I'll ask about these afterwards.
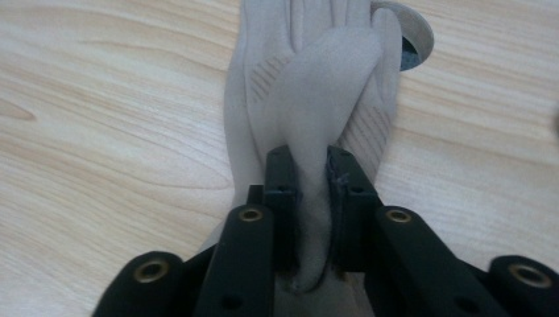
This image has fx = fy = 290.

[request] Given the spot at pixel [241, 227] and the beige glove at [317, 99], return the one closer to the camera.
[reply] spot at pixel [241, 227]
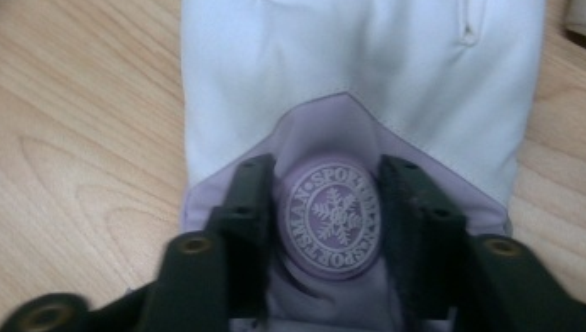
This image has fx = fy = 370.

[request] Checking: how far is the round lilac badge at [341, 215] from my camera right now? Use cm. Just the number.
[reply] 8.9
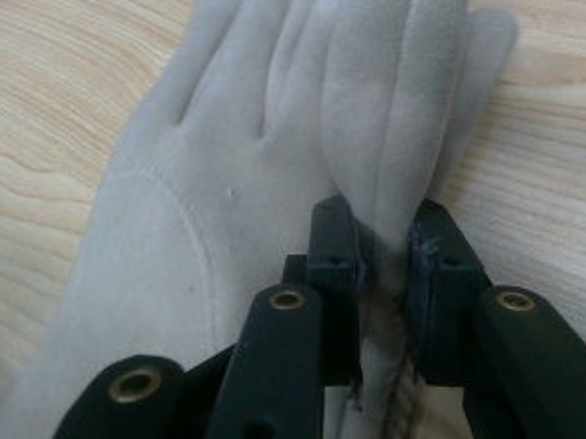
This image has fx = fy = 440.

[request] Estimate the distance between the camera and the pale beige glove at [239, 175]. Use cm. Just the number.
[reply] 12.6
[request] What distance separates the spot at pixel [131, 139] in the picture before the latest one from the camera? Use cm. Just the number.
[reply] 13.1
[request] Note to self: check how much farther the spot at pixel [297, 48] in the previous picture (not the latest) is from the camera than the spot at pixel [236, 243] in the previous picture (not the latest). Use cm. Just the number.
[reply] 2.5
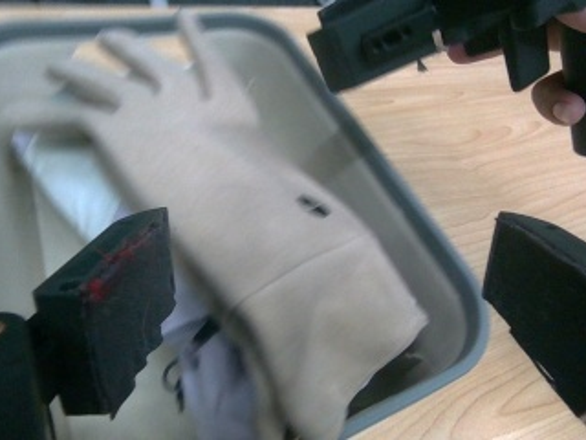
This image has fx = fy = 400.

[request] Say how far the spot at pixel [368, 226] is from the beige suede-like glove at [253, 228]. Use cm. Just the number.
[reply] 7.9
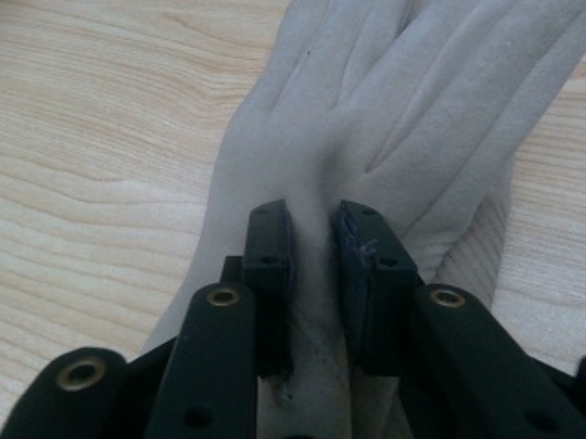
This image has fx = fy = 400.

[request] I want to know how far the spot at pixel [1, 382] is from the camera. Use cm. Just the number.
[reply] 11.9
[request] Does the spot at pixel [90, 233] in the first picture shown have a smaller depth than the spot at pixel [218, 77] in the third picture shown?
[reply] Yes.
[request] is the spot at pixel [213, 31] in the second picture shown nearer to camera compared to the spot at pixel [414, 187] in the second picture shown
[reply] No.
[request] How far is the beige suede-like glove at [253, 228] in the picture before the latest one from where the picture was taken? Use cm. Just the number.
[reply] 16.1
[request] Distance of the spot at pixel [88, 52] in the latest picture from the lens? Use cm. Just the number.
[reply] 19.2
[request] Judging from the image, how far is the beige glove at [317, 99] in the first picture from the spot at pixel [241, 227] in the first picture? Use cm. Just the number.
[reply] 5.8
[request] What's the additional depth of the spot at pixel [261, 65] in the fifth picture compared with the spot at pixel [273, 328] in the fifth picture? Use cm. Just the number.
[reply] 10.0
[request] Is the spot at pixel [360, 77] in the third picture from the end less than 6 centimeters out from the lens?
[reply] No.
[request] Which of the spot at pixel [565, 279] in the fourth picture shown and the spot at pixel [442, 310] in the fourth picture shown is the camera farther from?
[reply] spot at pixel [442, 310] in the fourth picture shown
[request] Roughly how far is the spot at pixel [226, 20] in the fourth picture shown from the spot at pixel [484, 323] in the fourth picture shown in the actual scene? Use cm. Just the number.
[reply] 25.0
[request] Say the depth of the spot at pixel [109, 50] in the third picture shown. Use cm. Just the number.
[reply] 18.3
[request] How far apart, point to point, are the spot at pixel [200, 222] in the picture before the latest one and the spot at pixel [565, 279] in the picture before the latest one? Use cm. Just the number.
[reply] 12.7
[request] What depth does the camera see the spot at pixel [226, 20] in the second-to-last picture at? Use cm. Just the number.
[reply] 27.8
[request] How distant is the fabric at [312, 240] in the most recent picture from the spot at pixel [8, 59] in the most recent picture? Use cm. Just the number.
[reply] 20.2
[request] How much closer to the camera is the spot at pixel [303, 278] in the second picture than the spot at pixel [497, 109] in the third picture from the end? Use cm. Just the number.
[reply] 3.0
